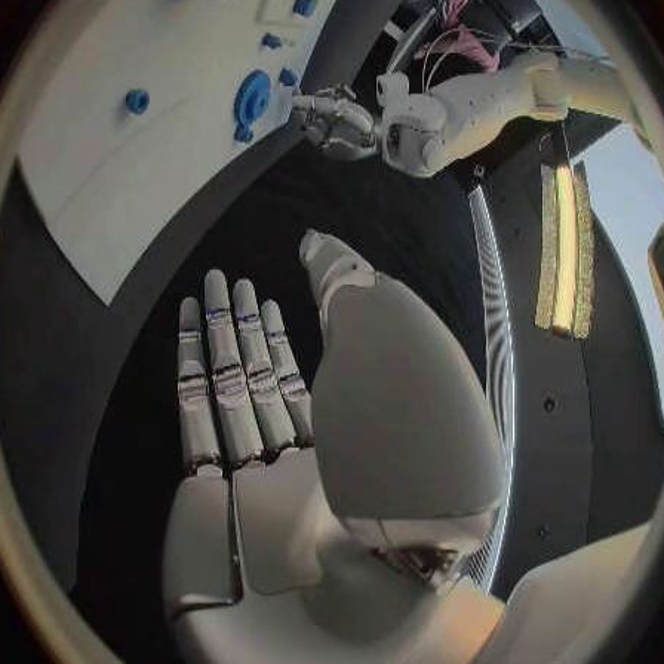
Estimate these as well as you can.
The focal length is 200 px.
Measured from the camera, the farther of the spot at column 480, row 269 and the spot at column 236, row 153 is the spot at column 480, row 269.
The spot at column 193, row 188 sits 0.6 ft from the camera.
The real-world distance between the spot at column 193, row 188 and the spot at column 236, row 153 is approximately 0.3 ft.
